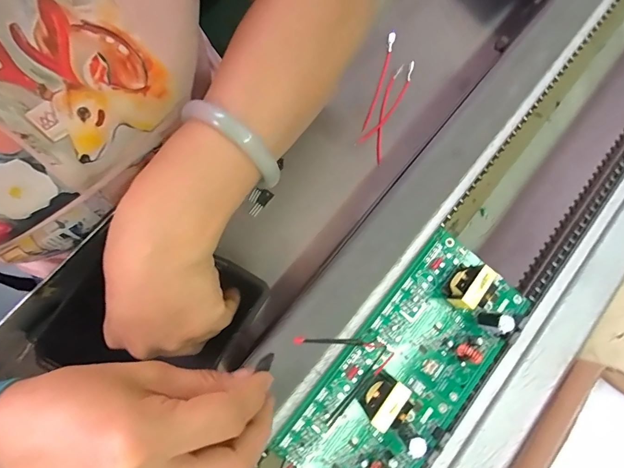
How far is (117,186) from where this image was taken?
0.998ft

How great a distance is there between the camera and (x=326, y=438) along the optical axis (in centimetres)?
27.5

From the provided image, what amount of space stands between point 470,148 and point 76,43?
0.921 ft

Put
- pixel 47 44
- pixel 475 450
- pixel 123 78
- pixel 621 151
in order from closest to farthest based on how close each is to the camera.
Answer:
1. pixel 47 44
2. pixel 123 78
3. pixel 475 450
4. pixel 621 151

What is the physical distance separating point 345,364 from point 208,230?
152 mm

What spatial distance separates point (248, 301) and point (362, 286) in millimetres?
88

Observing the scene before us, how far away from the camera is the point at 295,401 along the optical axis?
0.272 metres

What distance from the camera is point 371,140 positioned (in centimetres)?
37.1

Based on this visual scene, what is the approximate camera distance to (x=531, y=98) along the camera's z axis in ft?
1.055

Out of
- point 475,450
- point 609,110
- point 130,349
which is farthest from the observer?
point 609,110

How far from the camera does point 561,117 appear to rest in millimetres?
440

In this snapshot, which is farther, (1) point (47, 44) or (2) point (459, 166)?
(2) point (459, 166)

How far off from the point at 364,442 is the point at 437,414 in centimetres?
6.1

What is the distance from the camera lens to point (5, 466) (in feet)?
0.586

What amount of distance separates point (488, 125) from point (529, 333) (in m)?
0.180

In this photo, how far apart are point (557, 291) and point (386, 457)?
7.62 inches

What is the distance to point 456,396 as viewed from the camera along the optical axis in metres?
0.285

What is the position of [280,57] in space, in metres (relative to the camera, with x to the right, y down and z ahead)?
(-0.018, -0.108, 0.226)

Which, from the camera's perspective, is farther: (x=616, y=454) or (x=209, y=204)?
(x=616, y=454)

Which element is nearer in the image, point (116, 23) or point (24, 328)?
point (116, 23)

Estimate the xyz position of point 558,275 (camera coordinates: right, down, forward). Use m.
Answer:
(0.212, 0.036, 0.300)

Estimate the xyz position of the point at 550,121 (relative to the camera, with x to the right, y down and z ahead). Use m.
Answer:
(0.302, -0.142, 0.442)

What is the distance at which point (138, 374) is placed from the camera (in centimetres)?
19.9
